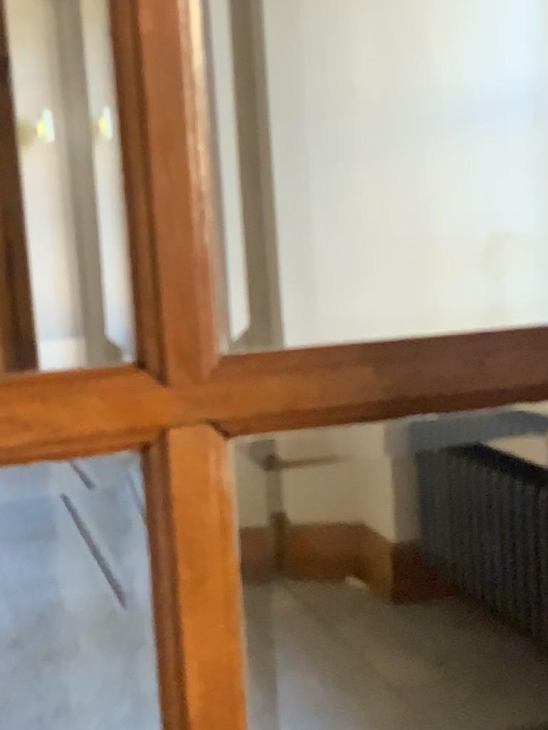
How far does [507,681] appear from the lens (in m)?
3.58

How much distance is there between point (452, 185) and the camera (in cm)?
448

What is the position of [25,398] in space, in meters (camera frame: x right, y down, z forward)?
(-0.18, 0.03, 0.82)

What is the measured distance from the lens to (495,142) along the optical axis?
4.44m

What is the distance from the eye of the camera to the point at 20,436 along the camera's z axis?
0.82 m

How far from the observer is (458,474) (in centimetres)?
392

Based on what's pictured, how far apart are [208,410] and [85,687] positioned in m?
3.05

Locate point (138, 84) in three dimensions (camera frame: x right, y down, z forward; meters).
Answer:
(-0.10, -0.20, 0.79)

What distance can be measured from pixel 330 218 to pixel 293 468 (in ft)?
3.54

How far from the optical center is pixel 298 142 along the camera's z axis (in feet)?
14.8

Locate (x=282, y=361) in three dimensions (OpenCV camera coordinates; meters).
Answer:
(0.01, 0.00, 0.89)

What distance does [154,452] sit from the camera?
0.85 m

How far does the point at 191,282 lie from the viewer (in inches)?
32.7

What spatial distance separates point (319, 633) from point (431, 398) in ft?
10.8

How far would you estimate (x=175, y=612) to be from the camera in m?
0.87
